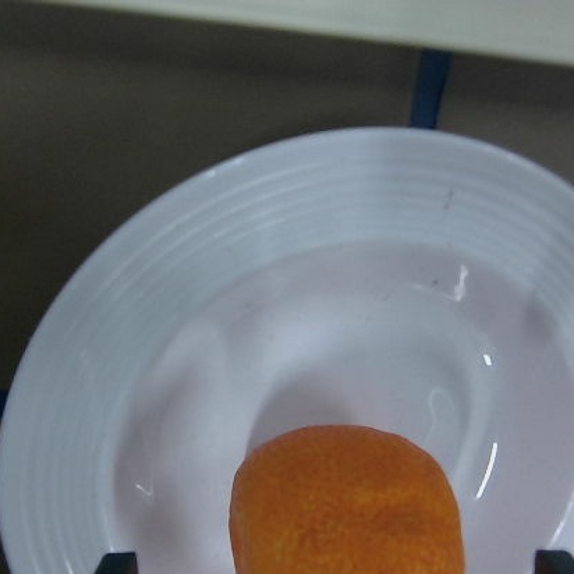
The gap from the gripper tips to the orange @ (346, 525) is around 2 in.
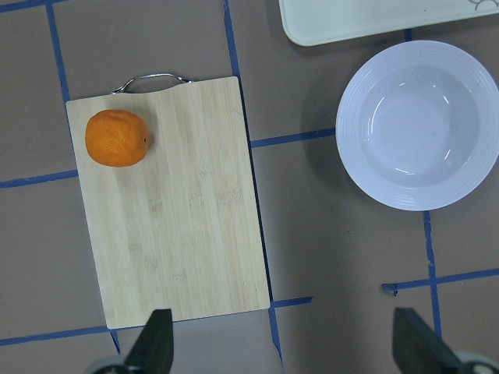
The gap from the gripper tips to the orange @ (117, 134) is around 14 in.
